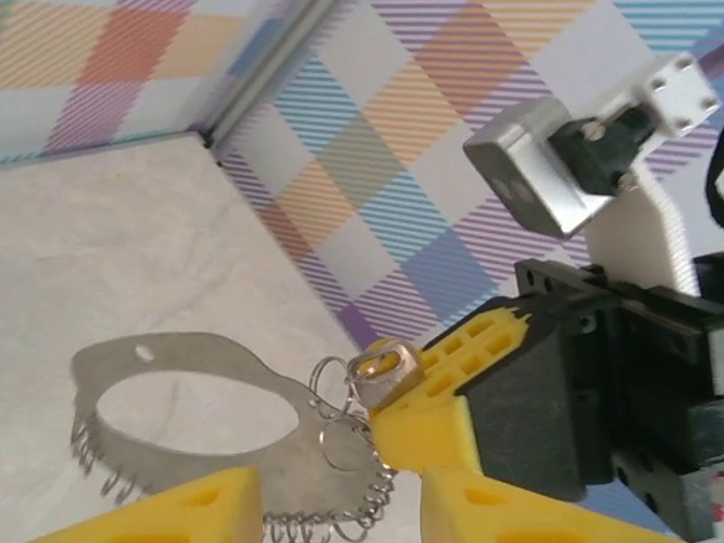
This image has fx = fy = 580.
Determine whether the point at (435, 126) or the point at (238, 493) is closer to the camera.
point at (238, 493)

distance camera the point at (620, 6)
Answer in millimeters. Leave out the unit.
545

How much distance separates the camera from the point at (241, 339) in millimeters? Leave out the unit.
586

